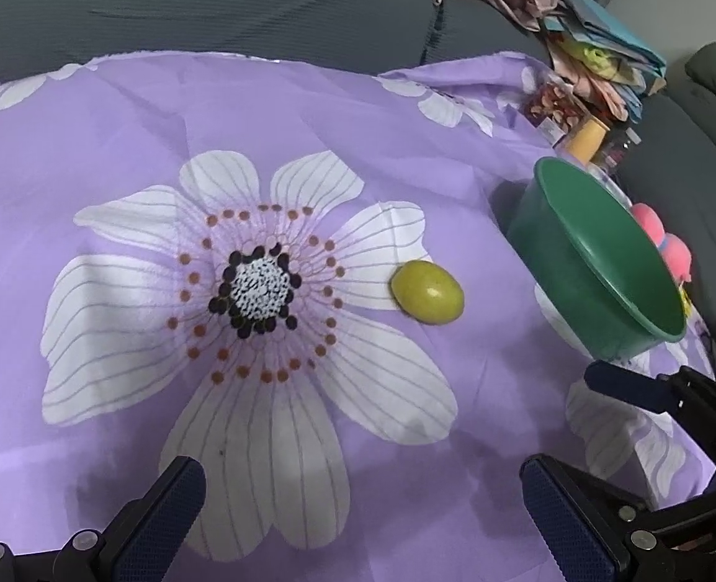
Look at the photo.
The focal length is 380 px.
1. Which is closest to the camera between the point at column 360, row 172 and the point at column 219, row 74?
the point at column 360, row 172
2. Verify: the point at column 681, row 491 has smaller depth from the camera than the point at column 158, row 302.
no
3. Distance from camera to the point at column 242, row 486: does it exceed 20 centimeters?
no
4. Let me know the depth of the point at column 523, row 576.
13.9 centimeters
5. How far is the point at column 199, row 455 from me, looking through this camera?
13.6 centimeters
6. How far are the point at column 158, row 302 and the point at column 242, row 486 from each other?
9.5 centimeters
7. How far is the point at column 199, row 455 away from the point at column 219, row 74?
37.9 centimeters
